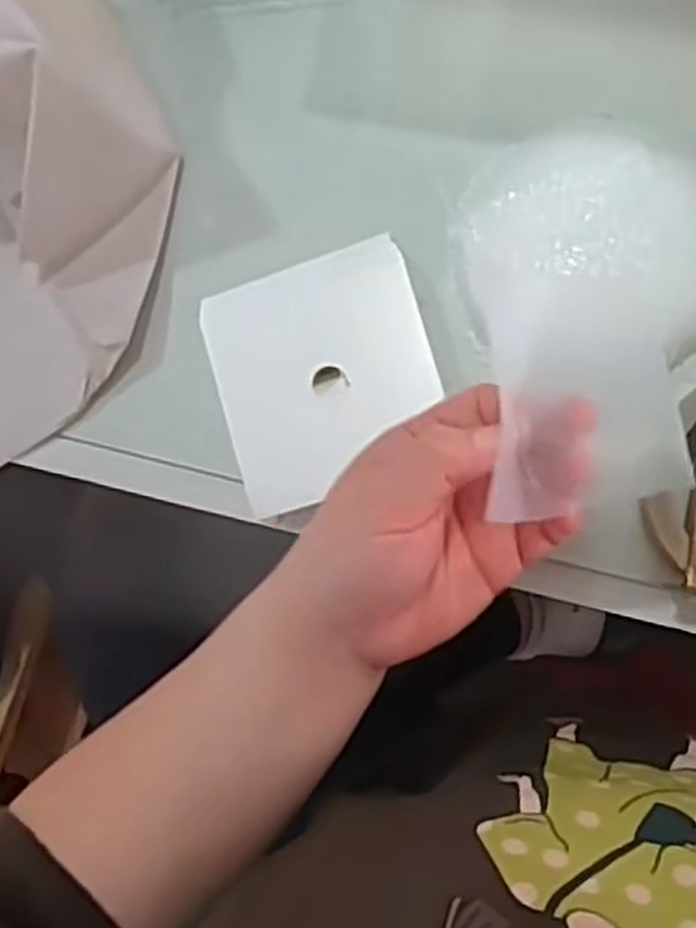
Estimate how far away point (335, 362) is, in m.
0.42
